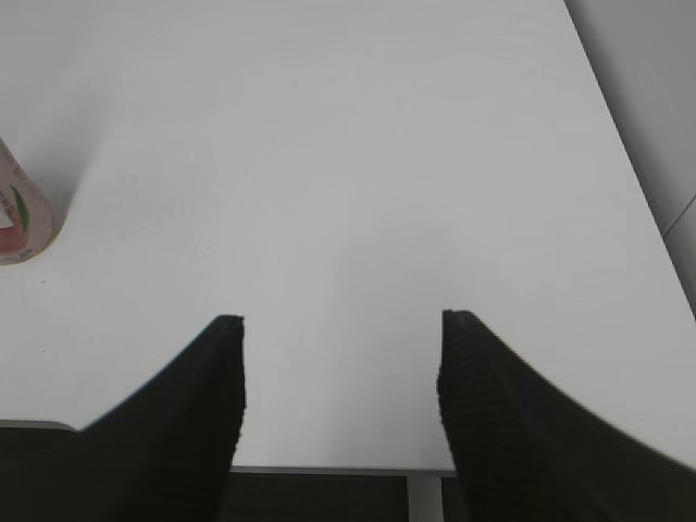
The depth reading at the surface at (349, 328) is 38.4cm.
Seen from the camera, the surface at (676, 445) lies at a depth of 34.0cm.
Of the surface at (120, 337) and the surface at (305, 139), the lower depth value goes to the surface at (120, 337).
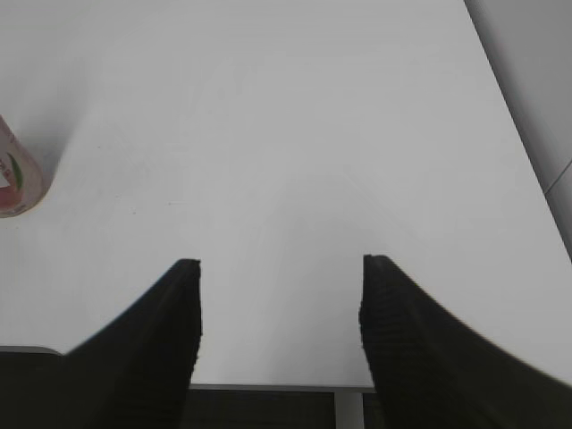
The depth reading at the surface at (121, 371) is 7.0cm.
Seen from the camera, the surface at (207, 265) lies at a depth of 38.5cm.
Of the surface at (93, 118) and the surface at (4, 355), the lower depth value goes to the surface at (4, 355).
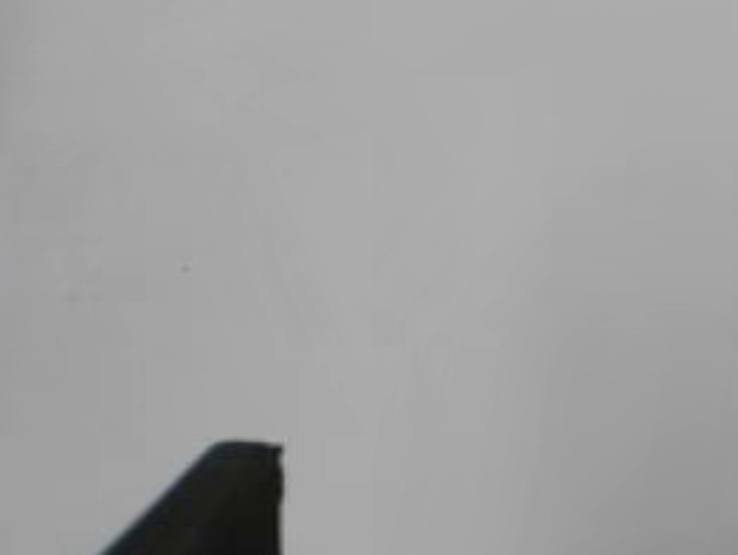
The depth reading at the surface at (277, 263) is 43.4cm.
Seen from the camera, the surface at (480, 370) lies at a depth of 40.3cm.
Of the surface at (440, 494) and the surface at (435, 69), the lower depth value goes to the surface at (440, 494).
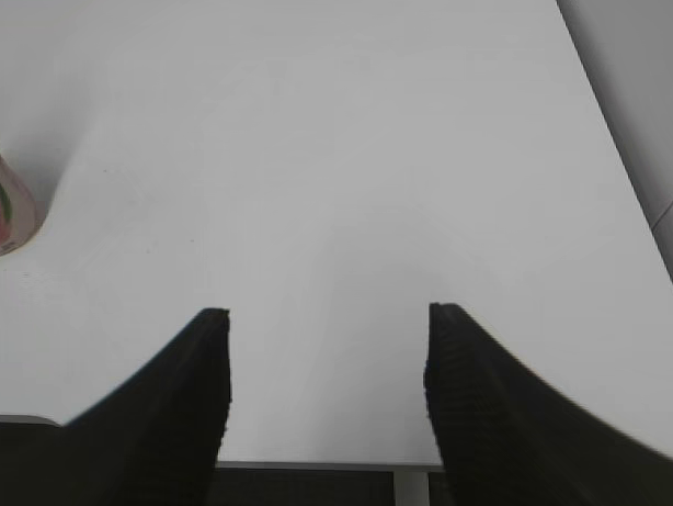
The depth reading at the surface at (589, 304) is 39.7cm.
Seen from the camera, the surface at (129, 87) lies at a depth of 52.5cm.
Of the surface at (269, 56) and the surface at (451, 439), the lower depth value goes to the surface at (451, 439).
